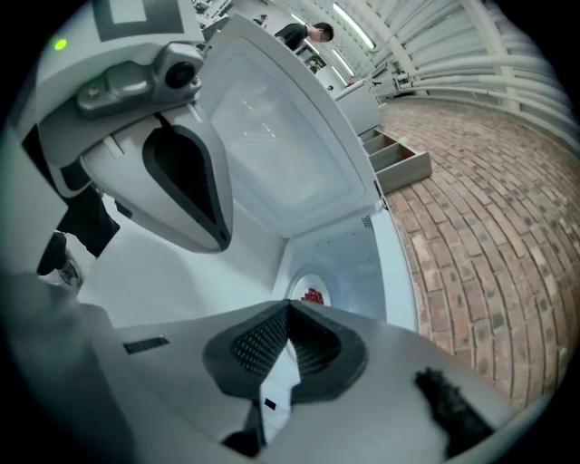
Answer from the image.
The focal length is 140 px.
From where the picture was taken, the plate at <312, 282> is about 0.293 m away.
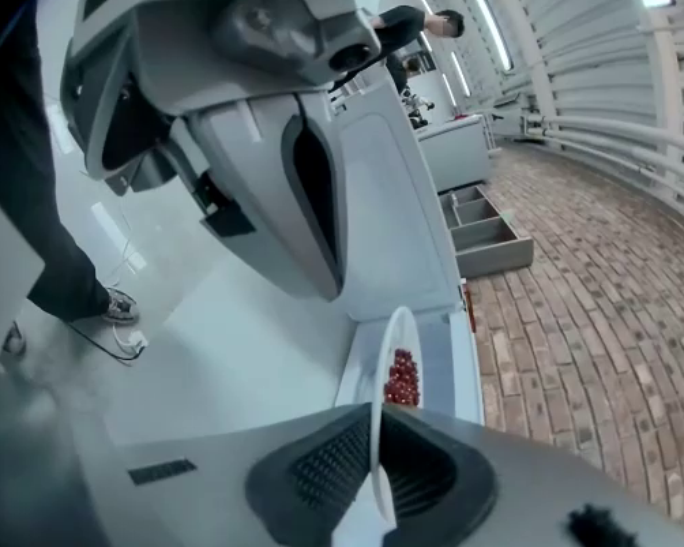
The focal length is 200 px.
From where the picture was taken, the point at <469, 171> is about 1.481 m away.
